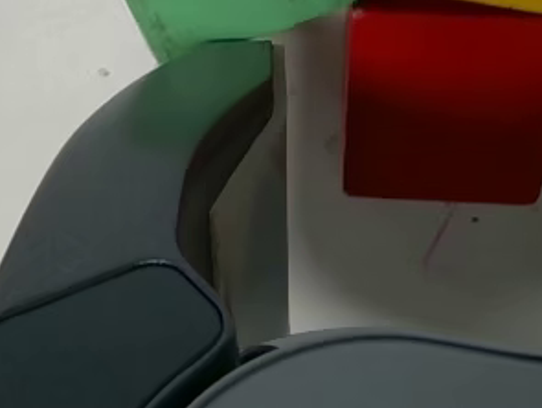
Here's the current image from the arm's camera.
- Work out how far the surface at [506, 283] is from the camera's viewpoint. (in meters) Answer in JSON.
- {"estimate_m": 0.21}
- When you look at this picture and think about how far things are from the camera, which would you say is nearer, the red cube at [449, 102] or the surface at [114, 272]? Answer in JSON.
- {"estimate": "surface at [114, 272]"}
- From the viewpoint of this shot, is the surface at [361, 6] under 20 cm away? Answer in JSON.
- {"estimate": true}
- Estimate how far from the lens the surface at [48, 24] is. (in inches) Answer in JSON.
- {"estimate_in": 7}
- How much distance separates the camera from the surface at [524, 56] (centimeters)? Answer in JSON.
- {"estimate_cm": 13}
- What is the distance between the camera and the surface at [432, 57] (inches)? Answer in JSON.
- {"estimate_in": 5}
